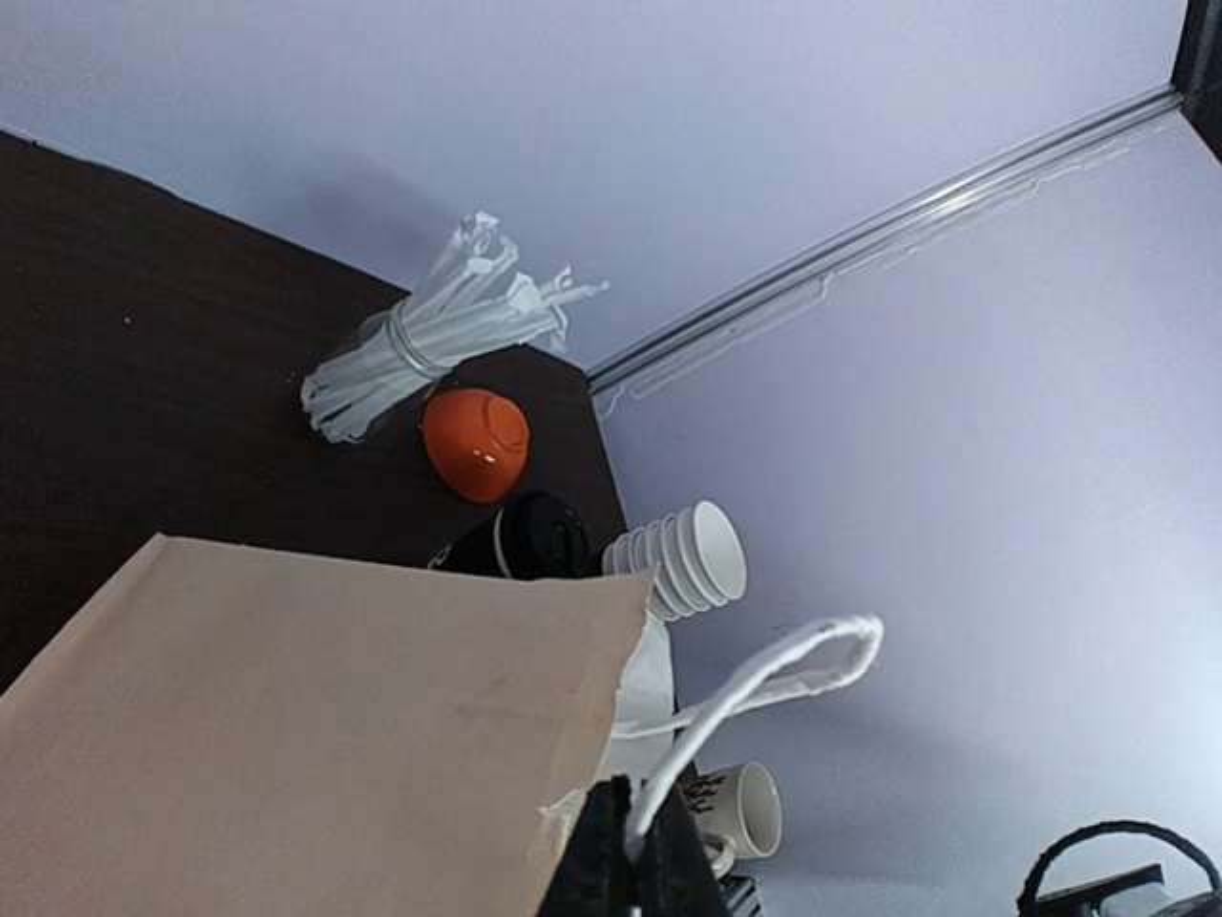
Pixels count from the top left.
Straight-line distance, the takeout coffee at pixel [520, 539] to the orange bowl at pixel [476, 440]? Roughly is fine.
roughly 157 mm

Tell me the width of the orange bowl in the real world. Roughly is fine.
roughly 96 mm

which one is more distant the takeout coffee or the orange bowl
the orange bowl

